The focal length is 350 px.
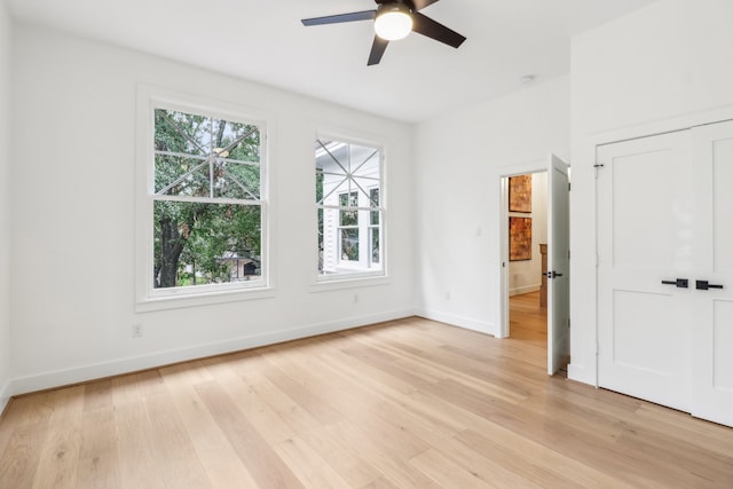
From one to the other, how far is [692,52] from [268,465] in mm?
3933

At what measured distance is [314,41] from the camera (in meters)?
3.16

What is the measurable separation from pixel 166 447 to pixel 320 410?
993 mm

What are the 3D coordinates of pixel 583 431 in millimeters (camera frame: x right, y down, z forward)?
(1425, 1226, 2314)

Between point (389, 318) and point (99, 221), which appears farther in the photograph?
point (389, 318)

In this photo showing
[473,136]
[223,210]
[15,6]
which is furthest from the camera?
[473,136]

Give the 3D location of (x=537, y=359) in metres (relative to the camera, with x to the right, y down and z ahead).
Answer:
(1.79, 1.19, 3.68)

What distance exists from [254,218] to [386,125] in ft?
8.06

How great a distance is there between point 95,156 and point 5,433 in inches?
86.8

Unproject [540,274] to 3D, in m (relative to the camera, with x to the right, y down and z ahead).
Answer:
(3.88, 0.67, 7.88)

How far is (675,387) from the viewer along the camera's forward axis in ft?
8.56

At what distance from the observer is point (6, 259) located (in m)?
2.73

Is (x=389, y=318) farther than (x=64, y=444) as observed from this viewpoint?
Yes

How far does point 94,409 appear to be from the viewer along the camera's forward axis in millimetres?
2646

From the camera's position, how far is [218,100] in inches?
149

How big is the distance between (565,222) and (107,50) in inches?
184

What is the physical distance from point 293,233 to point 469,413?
110 inches

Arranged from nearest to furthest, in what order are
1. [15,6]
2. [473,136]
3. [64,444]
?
[64,444]
[15,6]
[473,136]

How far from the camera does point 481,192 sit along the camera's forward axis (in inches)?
183

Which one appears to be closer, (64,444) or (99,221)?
(64,444)

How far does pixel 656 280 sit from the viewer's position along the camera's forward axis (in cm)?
271

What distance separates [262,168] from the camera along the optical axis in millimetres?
4188

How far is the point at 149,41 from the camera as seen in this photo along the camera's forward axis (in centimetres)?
317
